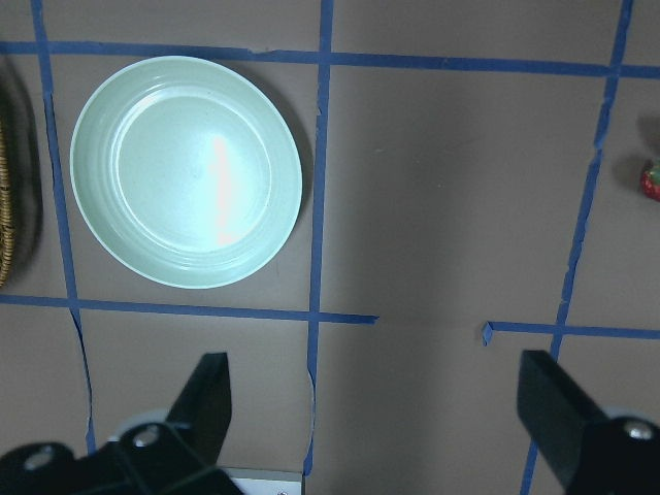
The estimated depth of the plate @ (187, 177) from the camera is 424 mm.
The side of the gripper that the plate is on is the left.
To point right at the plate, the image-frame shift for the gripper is up.
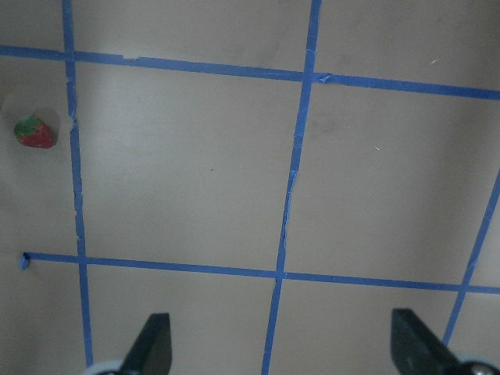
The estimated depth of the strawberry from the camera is 362 mm.
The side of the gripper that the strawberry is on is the left.
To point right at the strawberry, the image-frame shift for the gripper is up.
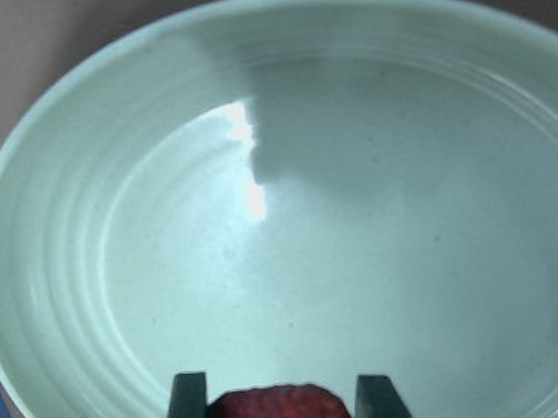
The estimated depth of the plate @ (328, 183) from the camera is 174 mm.
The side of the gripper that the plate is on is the right.
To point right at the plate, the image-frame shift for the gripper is up.
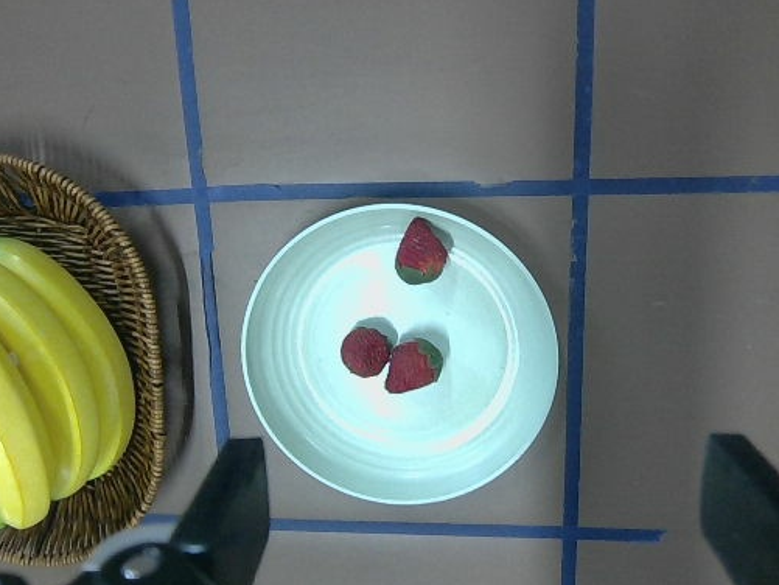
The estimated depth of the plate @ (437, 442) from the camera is 475 mm.
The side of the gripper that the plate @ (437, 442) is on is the left.
